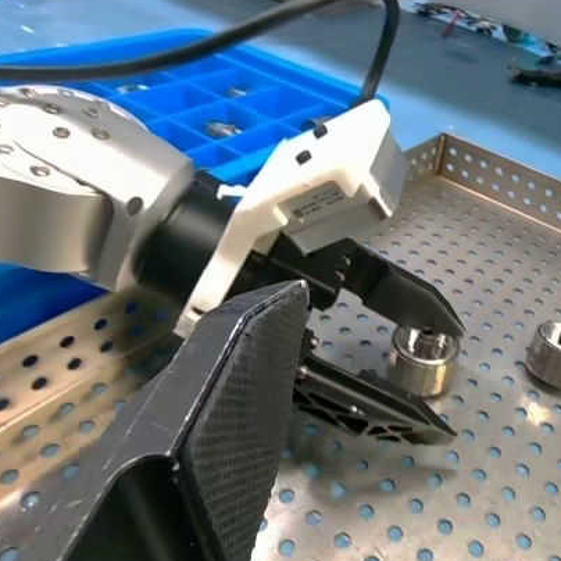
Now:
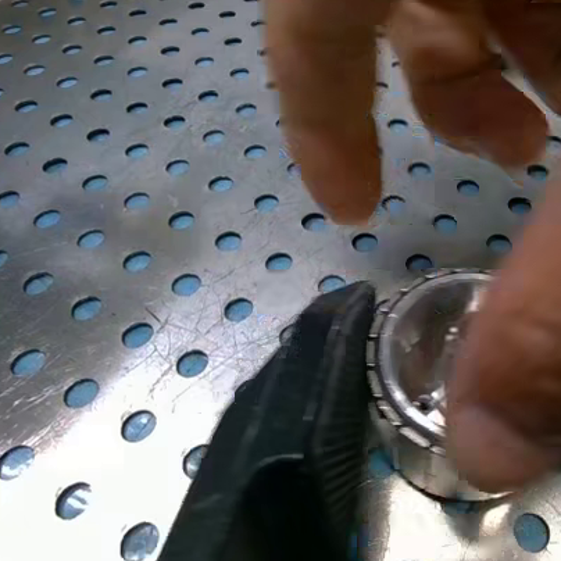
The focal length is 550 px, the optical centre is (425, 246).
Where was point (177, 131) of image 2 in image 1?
hidden
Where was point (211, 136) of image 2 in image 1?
hidden
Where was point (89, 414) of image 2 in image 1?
out of view
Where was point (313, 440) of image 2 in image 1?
on the gripper
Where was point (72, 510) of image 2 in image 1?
out of view
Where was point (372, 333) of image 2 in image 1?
on the gripper
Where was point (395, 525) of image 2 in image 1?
out of view
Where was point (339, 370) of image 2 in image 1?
on the gripper
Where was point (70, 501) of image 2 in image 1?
out of view
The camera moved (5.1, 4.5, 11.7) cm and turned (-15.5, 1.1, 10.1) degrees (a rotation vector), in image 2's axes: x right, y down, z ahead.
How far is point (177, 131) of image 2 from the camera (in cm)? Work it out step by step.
In image 1: hidden, so can't triangulate
Depth: about 16.7 cm
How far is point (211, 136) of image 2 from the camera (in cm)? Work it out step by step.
In image 1: hidden, so can't triangulate
Depth: about 16.7 cm
